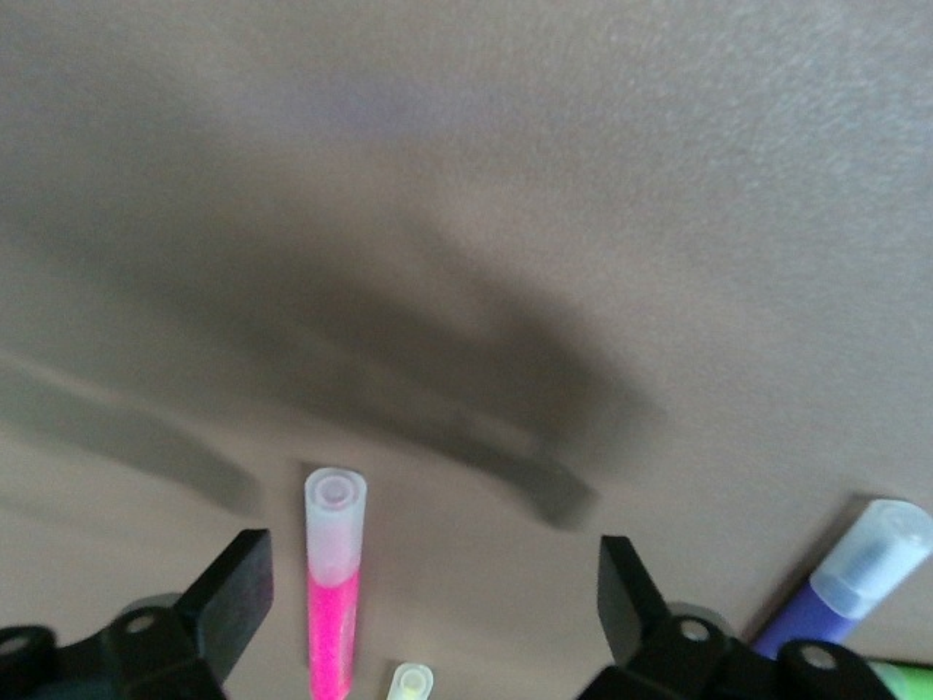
Q1. fingertips—the marker at (889, 540) distance? Give it in millimetres.
A1. Approx. 120 mm.

